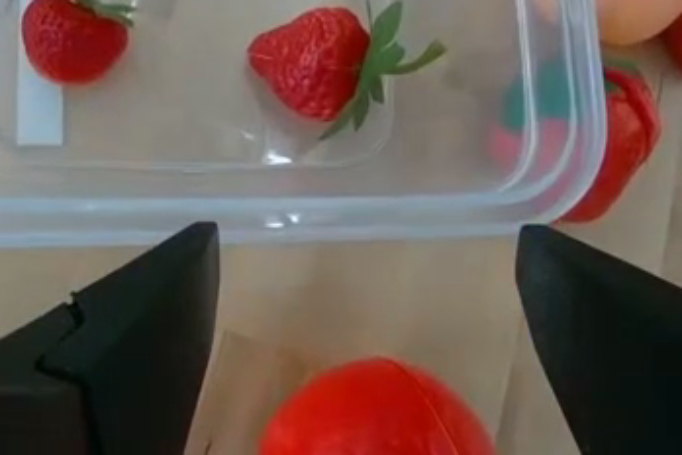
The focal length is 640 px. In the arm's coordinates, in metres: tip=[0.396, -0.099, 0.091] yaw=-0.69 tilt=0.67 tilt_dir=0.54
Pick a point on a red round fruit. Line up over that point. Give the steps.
Red round fruit: at (367, 428)
Where the gripper would land: (279, 277)
Offset right in the image ≈ 0.012 m
Offset up in the image ≈ -0.034 m
Image right, in the arm's axes = (cos(yaw), sin(yaw)) = (cos(-0.69), sin(-0.69)) = (0.771, -0.637)
Image up, in the arm's axes = (-sin(yaw), cos(yaw)) = (0.637, 0.771)
Move = offset right × image right + offset up × image up = 0.012 × (0.771, -0.637) + (-0.034) × (0.637, 0.771) = (-0.012, -0.034) m
New position = tip + move = (0.396, -0.099) + (-0.012, -0.034) = (0.384, -0.133) m
Distance to move = √((-0.012)² + (-0.034)²) = 0.036 m
Lined up to begin with (within 0.02 m)? 0.036 ≥ 0.02, so no
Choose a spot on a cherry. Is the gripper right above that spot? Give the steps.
Cherry: at (75, 38)
Where the gripper would land: (279, 277)
Offset right in the image ≈ -0.060 m
Offset up in the image ≈ 0.060 m
Image right, in the arm's axes = (cos(yaw), sin(yaw)) = (cos(-0.69), sin(-0.69)) = (0.771, -0.637)
Image up, in the arm's axes = (-sin(yaw), cos(yaw)) = (0.637, 0.771)
Move = offset right × image right + offset up × image up = -0.060 × (0.771, -0.637) + 0.060 × (0.637, 0.771) = (-0.008, 0.084) m
New position = tip + move = (0.396, -0.099) + (-0.008, 0.084) = (0.388, -0.015) m
Distance to move = √((-0.008)² + 0.084²) = 0.084 m
Lined up (within 0.02 m)? 0.084 ≥ 0.02, so no
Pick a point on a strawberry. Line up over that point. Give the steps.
Strawberry: at (318, 59)
Where the gripper would land: (279, 277)
Offset right in the image ≈ 0.005 m
Offset up in the image ≈ 0.056 m
Image right, in the arm's axes = (cos(yaw), sin(yaw)) = (cos(-0.69), sin(-0.69)) = (0.771, -0.637)
Image up, in the arm's axes = (-sin(yaw), cos(yaw)) = (0.637, 0.771)
Move = offset right × image right + offset up × image up = 0.005 × (0.771, -0.637) + 0.056 × (0.637, 0.771) = (0.040, 0.040) m
New position = tip + move = (0.396, -0.099) + (0.040, 0.040) = (0.436, -0.059) m
Distance to move = √(0.040² + 0.040²) = 0.057 m
Lined up to begin with (within 0.02 m)? 0.057 ≥ 0.02, so no
